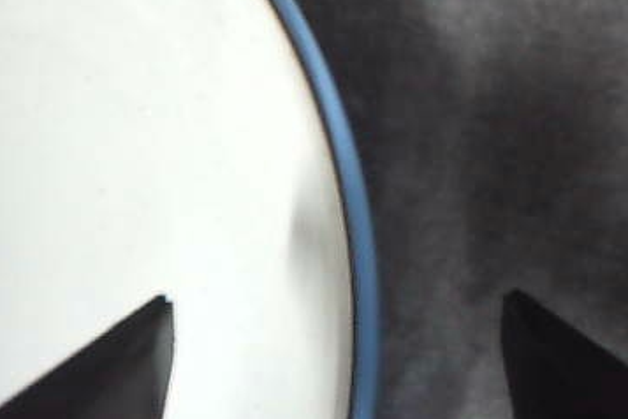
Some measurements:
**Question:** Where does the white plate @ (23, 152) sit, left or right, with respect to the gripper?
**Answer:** My answer: left.

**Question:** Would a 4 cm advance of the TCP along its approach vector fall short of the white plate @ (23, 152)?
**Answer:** yes

